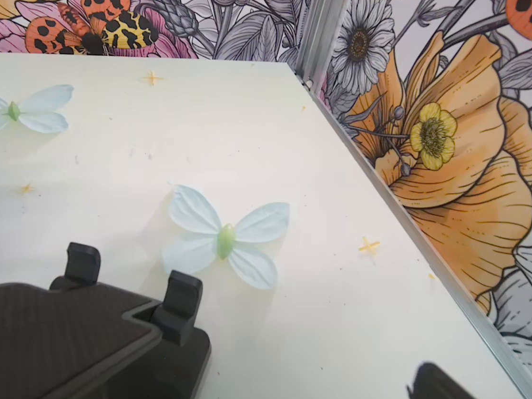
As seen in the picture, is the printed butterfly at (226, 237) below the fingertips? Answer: No.
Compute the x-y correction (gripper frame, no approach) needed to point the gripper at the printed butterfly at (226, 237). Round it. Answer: The gripper should go 3 centimeters left and 6 centimeters down.
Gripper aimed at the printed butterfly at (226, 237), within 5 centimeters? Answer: No
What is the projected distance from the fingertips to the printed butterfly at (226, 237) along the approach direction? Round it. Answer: Around 15 centimeters forward.
